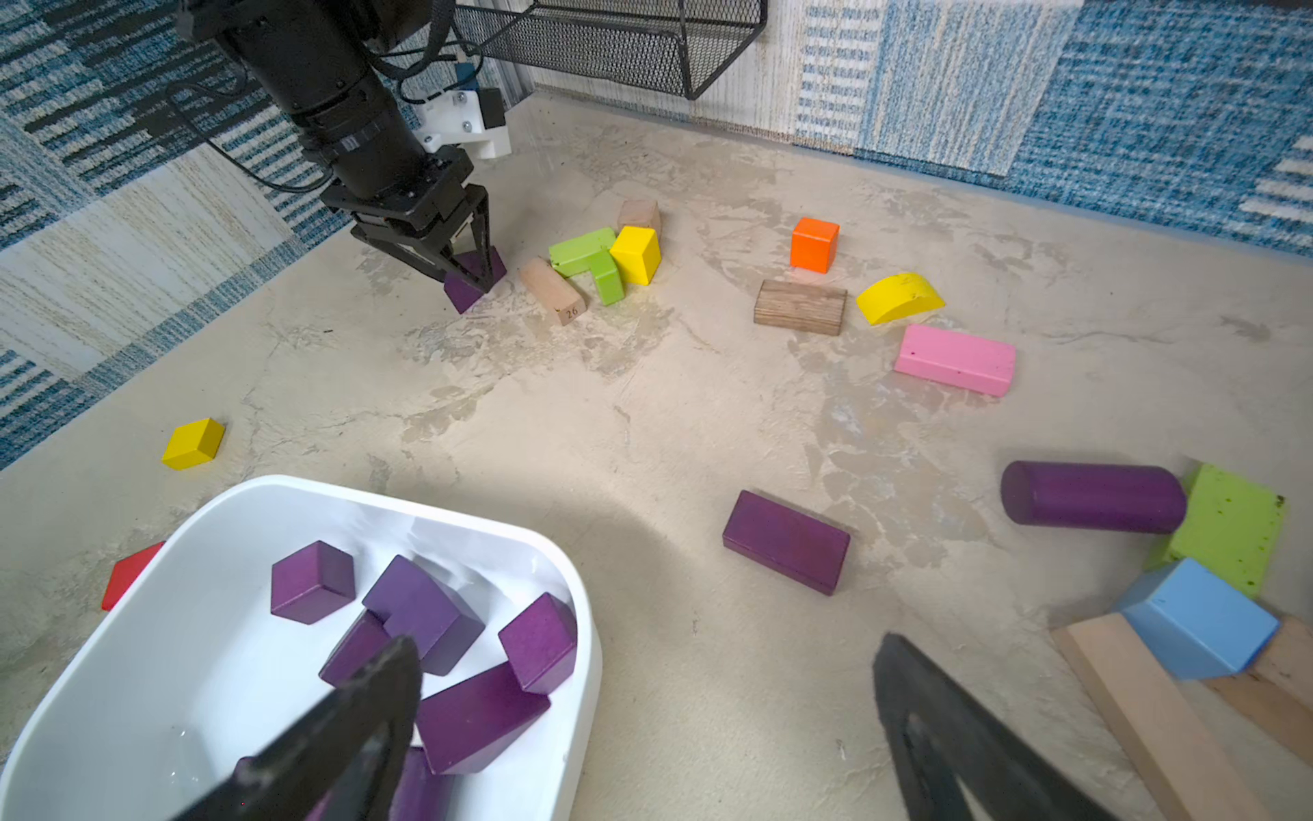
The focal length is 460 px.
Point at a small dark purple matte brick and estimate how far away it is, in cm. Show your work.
Pixel: (786, 540)
Edges: (774, 570), (800, 512)
Size in the image = sqrt((800 - 774)^2 + (570 - 512)^2) = 64 px
True size ≈ 3.1 cm
Distance from the camera = focal length * true size / size in the image = 460 * 3.1 / 64 = 22.3 cm
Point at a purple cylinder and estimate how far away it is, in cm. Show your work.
Pixel: (1060, 494)
Edges: (1091, 528), (1095, 465)
Size in the image = sqrt((1095 - 1091)^2 + (528 - 465)^2) = 63 px
True size ≈ 2.8 cm
Distance from the camera = focal length * true size / size in the image = 460 * 2.8 / 63 = 20.4 cm
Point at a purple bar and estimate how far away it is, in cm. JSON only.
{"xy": [540, 642], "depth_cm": 21.7}
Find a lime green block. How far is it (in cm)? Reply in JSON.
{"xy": [572, 252], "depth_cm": 40.3}
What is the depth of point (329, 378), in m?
0.393
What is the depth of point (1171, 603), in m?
0.185
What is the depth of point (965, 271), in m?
0.335
